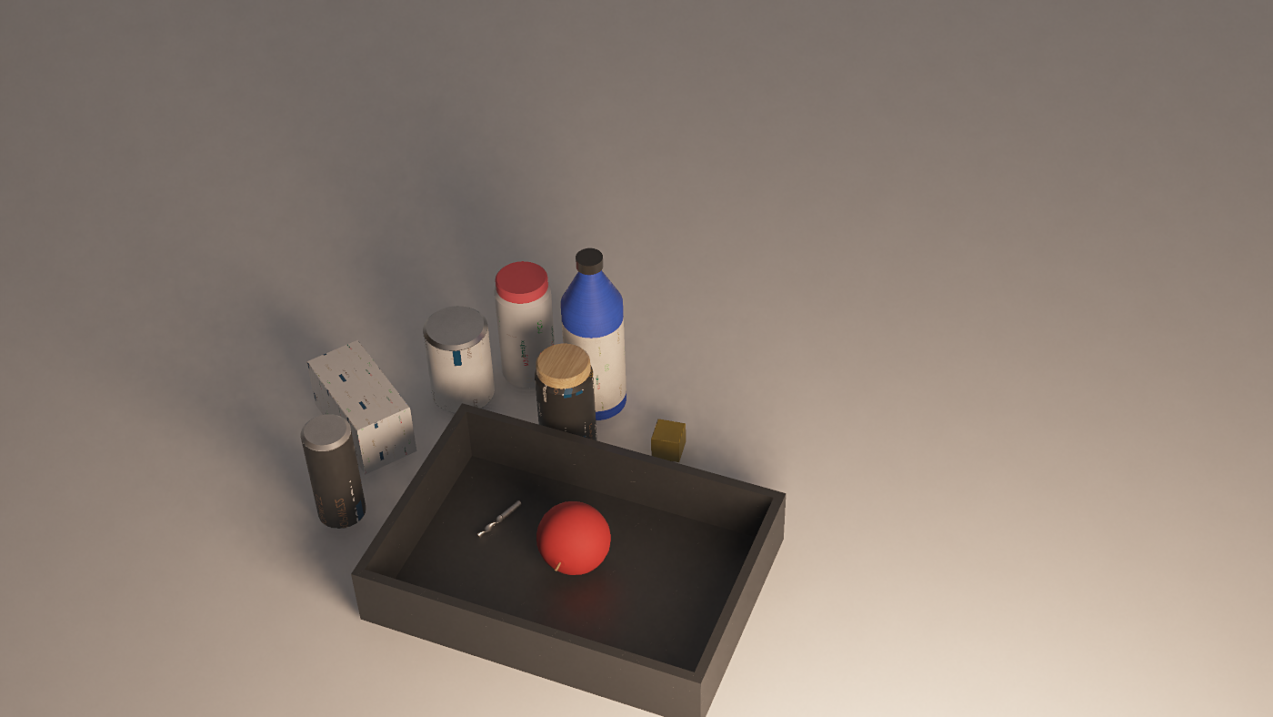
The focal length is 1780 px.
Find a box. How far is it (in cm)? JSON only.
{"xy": [363, 405], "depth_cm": 198.9}
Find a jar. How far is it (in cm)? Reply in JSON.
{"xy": [566, 390], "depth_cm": 193.2}
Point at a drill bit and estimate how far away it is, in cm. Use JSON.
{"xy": [501, 518], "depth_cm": 195.1}
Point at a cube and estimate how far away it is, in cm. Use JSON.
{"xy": [668, 439], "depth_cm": 199.5}
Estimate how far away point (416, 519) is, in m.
1.915
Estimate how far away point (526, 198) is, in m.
2.359
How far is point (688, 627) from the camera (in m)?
1.844
